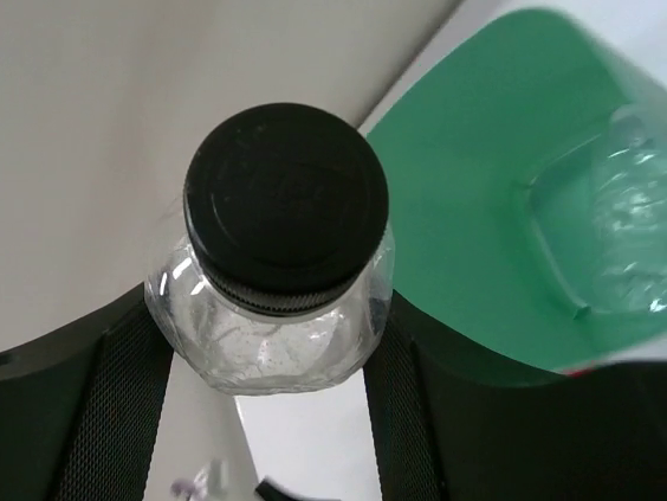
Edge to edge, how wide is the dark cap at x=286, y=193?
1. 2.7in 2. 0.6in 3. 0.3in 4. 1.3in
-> 4. 1.3in
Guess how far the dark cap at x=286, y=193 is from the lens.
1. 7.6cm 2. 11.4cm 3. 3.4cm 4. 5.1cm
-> 1. 7.6cm
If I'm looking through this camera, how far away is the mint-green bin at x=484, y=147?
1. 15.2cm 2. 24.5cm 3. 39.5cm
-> 3. 39.5cm
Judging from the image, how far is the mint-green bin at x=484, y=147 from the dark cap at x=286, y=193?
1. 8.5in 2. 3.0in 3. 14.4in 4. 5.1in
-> 3. 14.4in
